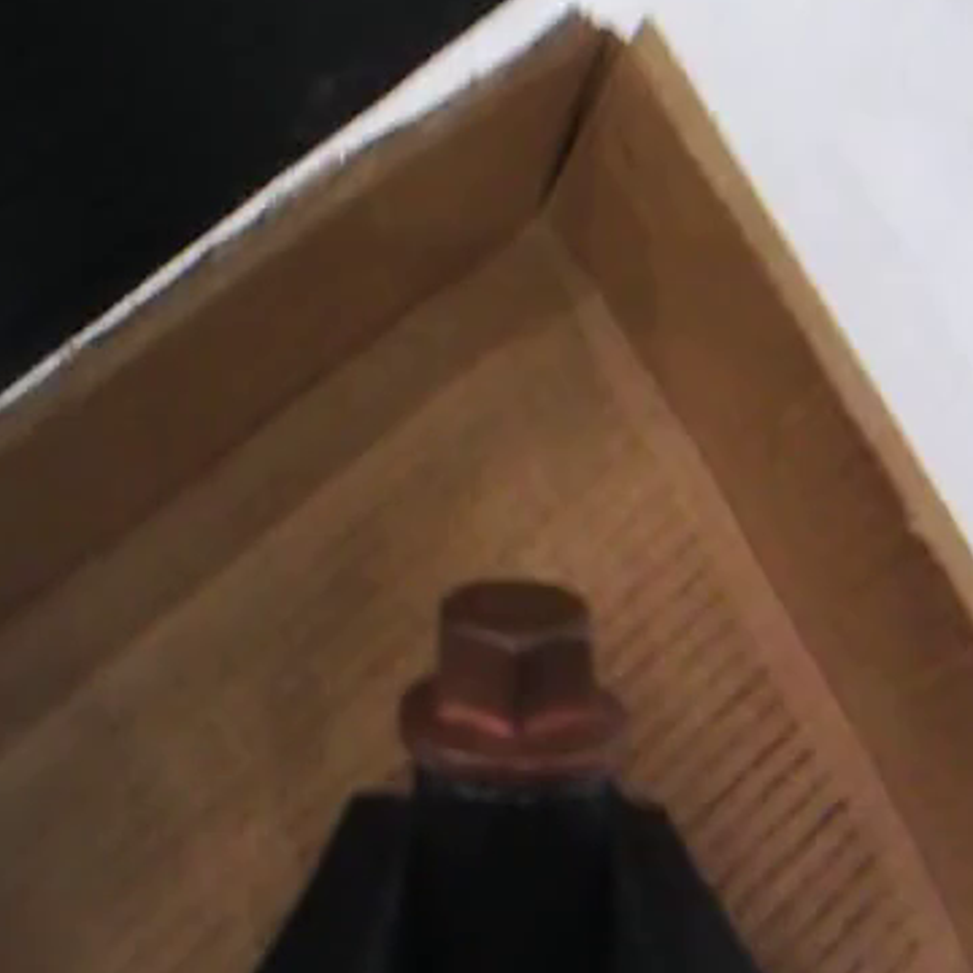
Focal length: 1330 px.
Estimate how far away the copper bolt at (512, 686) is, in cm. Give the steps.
True size ≈ 1.5 cm
Edge pixels: (512, 582), (512, 777)
Size in pixels = 777 − 582 = 195 px
Distance from the camera = focal length × true size ÷ size in pixels = 1330 × 1.5 ÷ 195 = 10.2 cm
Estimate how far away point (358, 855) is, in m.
0.104
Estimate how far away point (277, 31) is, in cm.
23.2
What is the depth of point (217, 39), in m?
0.230
